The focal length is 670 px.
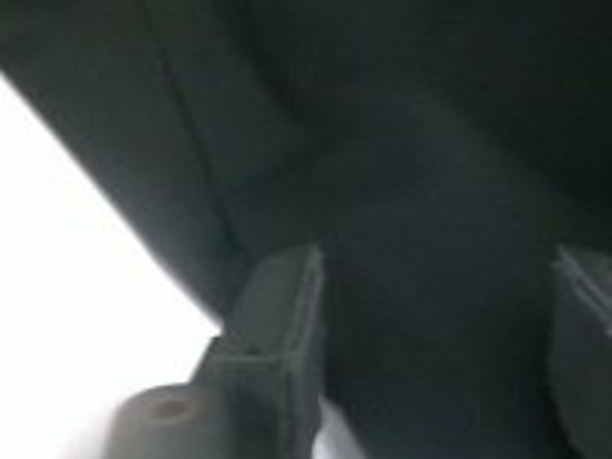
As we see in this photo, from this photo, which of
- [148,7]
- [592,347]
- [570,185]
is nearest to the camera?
[592,347]

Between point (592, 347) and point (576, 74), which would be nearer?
point (592, 347)

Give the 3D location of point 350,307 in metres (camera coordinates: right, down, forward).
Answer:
(0.008, 0.014, 0.116)

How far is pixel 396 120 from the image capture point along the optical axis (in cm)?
14.3

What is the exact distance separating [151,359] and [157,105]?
0.06m

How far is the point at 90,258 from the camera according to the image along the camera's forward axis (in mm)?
132

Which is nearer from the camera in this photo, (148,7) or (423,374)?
(423,374)

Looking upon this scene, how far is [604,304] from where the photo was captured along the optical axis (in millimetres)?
80

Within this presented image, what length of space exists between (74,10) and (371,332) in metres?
0.12

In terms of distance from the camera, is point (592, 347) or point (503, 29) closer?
point (592, 347)

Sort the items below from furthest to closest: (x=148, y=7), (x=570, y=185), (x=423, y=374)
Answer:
(x=148, y=7), (x=570, y=185), (x=423, y=374)

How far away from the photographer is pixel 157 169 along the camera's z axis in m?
0.14

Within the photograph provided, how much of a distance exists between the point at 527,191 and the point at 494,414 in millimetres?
53

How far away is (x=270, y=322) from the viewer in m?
0.08

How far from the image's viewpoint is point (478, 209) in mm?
127

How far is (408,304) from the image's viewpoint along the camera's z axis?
113mm

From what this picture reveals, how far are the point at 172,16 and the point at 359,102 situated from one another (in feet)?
0.17

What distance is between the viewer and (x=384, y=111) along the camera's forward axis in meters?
0.14

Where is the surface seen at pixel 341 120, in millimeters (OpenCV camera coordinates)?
(8, -23, 145)

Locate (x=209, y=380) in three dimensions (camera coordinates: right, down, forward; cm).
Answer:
(-1.0, 1.6, 7.2)

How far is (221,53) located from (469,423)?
0.10 meters

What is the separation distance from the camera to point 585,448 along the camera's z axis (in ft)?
0.27

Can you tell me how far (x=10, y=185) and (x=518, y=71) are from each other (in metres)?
0.12
